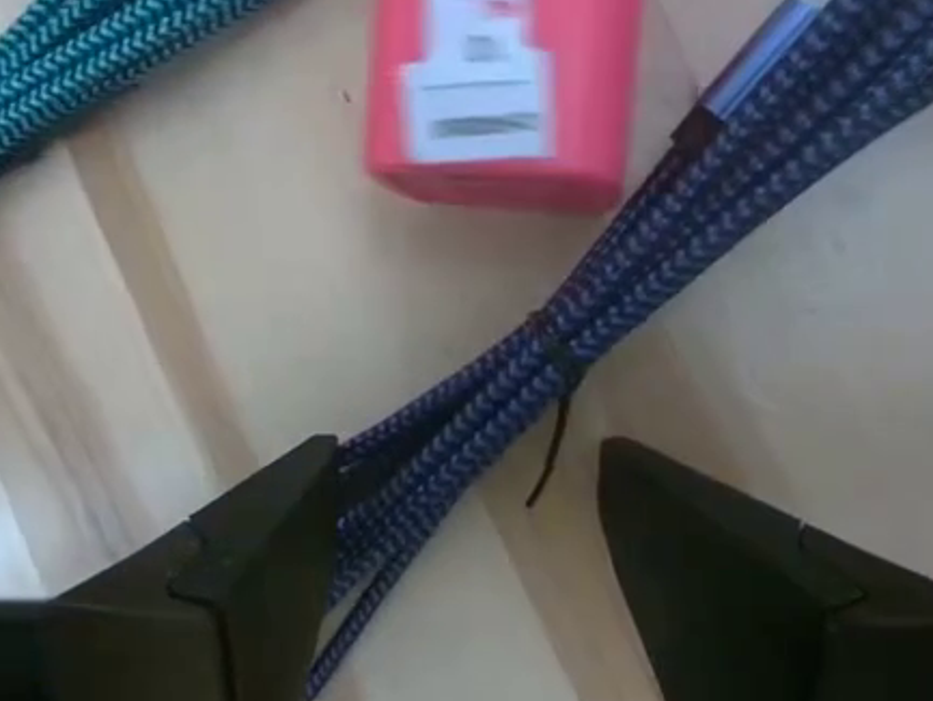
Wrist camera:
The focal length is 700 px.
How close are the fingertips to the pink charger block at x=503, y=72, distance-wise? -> around 2.3 inches
